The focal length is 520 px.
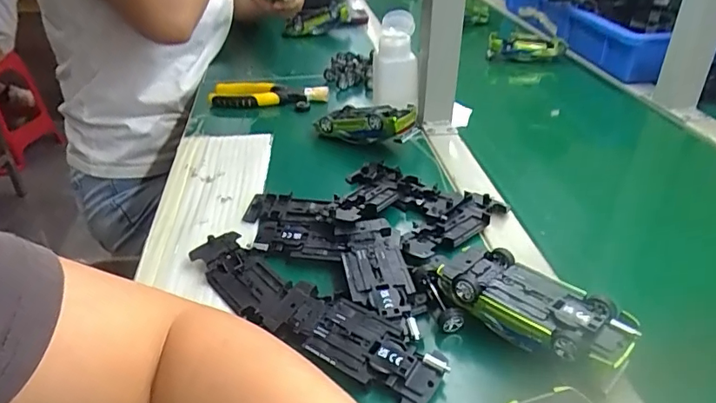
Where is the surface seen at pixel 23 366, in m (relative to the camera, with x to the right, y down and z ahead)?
(-0.142, 0.070, 0.221)

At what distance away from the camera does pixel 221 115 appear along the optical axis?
29.14 inches

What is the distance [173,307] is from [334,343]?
0.111m

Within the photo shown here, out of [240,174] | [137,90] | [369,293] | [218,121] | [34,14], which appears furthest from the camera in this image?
[34,14]

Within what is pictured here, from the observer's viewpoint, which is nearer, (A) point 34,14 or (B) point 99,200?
(B) point 99,200

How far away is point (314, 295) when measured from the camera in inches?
15.19

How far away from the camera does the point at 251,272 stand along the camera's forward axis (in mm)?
420

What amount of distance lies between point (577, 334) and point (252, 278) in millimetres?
240

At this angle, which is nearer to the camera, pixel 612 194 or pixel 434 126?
pixel 434 126

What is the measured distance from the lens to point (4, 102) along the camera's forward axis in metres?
2.282

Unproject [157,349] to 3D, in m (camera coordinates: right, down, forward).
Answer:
(-0.103, 0.076, 0.268)

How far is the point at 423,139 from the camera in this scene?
61.3cm

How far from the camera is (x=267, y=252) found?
0.443 metres

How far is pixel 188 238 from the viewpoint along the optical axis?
46.6cm

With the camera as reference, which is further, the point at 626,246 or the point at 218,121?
the point at 626,246

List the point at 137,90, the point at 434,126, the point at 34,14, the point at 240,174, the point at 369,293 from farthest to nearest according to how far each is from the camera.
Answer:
the point at 34,14 > the point at 137,90 > the point at 434,126 > the point at 240,174 > the point at 369,293

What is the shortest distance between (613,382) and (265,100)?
56.2cm

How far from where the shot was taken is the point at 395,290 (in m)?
0.386

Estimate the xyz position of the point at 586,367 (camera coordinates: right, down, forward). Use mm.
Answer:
(142, 103, 322)

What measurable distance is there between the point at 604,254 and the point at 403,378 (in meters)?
0.682

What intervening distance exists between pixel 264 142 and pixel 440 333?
0.354m

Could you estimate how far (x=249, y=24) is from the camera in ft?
3.608
